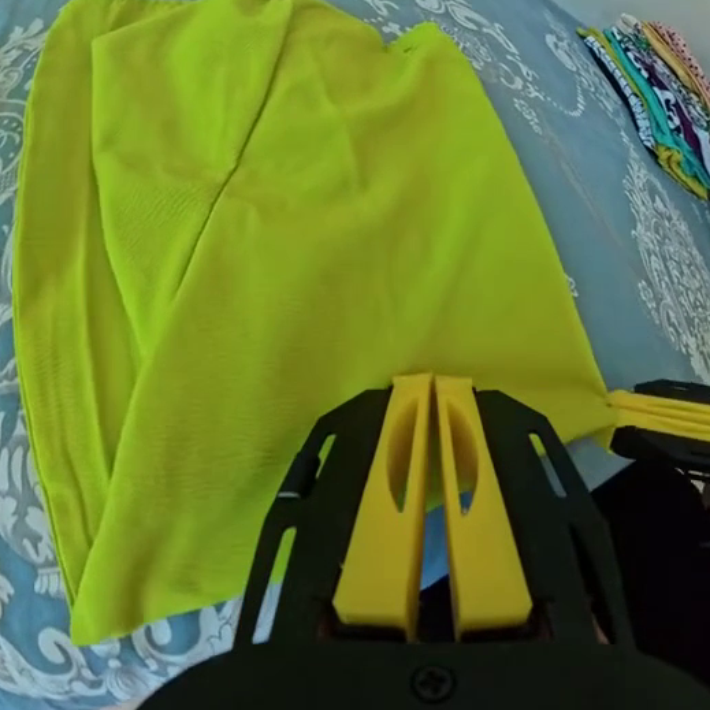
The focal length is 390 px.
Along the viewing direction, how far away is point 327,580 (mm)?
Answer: roughly 65 millimetres
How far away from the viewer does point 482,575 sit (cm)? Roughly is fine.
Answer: roughly 6 centimetres
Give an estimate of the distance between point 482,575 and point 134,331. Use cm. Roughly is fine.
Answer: roughly 15 centimetres
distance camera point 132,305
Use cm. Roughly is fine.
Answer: roughly 15 centimetres
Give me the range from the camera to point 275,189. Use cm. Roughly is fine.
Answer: roughly 17 centimetres
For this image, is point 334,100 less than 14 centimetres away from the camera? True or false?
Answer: false
